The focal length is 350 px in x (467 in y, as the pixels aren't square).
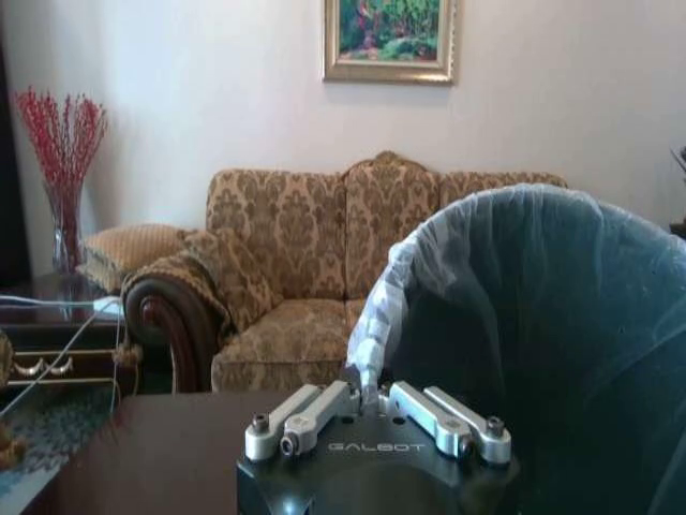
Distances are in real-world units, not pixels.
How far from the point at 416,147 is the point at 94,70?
6.465 ft

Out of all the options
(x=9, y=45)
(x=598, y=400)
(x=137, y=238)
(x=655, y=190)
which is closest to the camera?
(x=598, y=400)

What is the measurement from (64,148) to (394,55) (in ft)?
6.435

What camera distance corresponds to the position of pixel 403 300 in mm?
221

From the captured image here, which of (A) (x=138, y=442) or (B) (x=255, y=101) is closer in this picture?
(A) (x=138, y=442)

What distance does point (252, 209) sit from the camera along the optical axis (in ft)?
6.154

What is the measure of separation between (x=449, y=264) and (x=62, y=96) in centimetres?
263.1

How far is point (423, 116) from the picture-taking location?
222.3 centimetres

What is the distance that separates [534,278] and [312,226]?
5.519 feet

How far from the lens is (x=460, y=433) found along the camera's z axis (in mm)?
140

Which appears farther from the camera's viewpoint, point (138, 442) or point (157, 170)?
point (157, 170)

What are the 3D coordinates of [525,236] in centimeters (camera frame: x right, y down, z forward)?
(12.8, -1.3, 25.4)

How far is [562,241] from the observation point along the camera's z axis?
0.252m

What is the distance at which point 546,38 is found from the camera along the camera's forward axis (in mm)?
2229

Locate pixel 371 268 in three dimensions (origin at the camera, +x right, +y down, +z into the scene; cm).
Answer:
(11.8, 3.4, 191.5)

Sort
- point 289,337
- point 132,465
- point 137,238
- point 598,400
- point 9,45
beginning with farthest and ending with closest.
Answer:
1. point 9,45
2. point 137,238
3. point 289,337
4. point 132,465
5. point 598,400

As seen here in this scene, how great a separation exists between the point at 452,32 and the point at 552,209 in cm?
222.3

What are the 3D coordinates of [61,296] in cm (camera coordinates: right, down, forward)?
(-135.2, 12.9, 161.5)

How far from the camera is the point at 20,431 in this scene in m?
1.571

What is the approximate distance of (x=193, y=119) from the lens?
2113 mm

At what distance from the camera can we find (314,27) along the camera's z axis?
211.4cm

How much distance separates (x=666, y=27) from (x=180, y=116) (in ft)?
10.255

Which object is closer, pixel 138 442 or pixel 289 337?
pixel 138 442
